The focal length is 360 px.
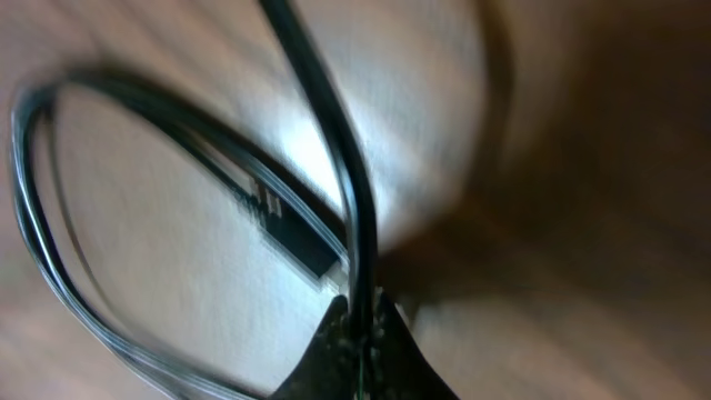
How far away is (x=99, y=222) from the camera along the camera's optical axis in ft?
0.45

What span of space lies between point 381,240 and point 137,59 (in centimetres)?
8.0

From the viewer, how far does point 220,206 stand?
10.8 centimetres

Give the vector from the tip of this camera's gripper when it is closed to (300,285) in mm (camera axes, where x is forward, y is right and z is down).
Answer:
(18, -16, -8)

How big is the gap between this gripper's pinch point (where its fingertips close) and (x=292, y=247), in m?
0.03

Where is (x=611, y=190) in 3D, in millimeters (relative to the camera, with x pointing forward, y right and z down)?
(70, 51, -2)

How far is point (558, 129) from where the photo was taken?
0.07 meters

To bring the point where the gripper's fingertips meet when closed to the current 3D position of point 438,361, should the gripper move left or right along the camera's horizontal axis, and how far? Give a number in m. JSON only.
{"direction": "right", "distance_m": 0.026}

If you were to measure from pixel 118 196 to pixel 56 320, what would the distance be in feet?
0.41

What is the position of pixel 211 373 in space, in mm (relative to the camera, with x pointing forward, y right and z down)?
(160, -63, 78)

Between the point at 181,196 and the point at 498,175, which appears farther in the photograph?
the point at 181,196

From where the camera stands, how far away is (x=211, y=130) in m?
0.10

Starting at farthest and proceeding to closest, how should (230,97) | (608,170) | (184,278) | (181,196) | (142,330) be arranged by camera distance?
(142,330)
(184,278)
(181,196)
(230,97)
(608,170)

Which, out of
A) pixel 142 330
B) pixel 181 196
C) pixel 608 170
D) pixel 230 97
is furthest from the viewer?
pixel 142 330

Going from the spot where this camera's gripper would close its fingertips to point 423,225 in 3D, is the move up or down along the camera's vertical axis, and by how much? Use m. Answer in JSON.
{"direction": "up", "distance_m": 0.028}

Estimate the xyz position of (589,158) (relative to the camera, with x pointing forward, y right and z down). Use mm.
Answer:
(68, 45, -8)

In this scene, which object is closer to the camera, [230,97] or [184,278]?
[230,97]

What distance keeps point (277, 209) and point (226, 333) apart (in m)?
0.07

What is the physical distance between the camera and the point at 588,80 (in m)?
0.06

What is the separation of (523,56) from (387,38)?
0.084 ft

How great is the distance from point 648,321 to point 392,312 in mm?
57

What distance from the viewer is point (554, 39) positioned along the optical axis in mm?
62

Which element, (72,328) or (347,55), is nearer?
(347,55)

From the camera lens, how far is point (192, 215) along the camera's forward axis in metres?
0.12

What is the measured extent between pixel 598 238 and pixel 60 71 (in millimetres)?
149

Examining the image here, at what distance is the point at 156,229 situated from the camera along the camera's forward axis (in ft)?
0.41

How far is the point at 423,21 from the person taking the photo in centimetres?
6.8
